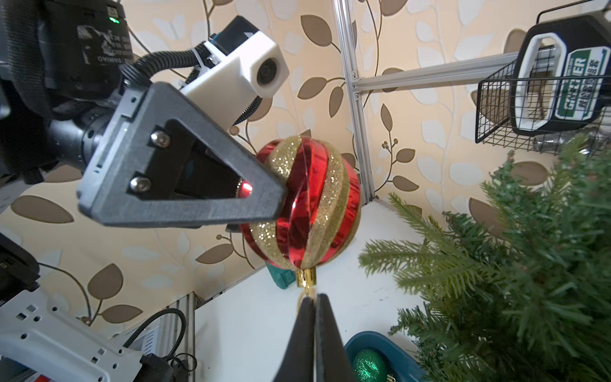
For this image, determine the depth of the spot at pixel (157, 105). (Unit: mm)
roughly 98 mm
Is the distance from the camera to the spot at pixel (558, 367) greater than the distance to the red bauble at pixel (307, 204)?
yes
What's the depth of the spot at pixel (546, 324) in this frame? (Unit: mm)
roughly 135 mm
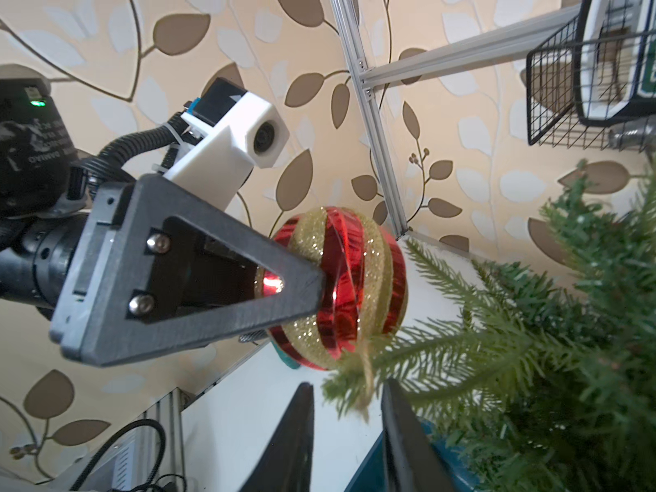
For this image, determine the depth of the red bauble at pixel (342, 289). (Unit: mm)
roughly 111 mm
Is the distance from the camera to the spot at pixel (351, 286) greater than the distance to the spot at pixel (393, 53)?
no
What's the depth of the spot at pixel (19, 132) in this frame? (Unit: mm)
roughly 131 mm
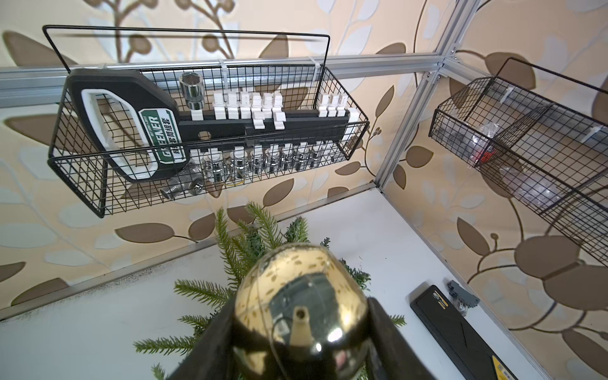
For this image, determine the depth of the shiny gold bauble at pixel (301, 296). (Unit: mm)
roughly 73 mm
Is the distance from the camera to the black flat box at pixel (453, 329) greater than the distance to the spot at pixel (165, 111)?
yes
What's the depth of the spot at pixel (129, 259) in this frame? (Unit: mm)
roughly 527 mm
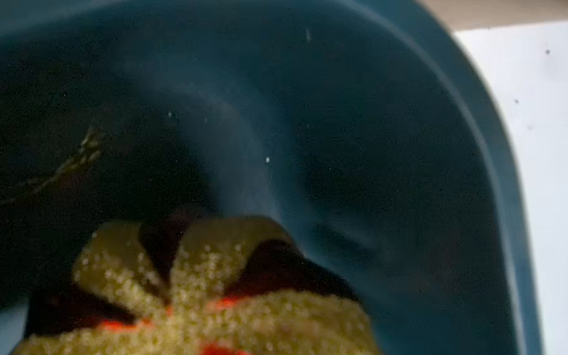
For this image, determine the depth of the spot at pixel (241, 170). (Unit: mm)
roughly 123 mm
Is the distance from the camera to the spot at pixel (530, 326) greater than the distance to the spot at pixel (365, 277)?
no
What's the depth of the spot at pixel (172, 172) in this frame? (Unit: mm)
roughly 116 mm
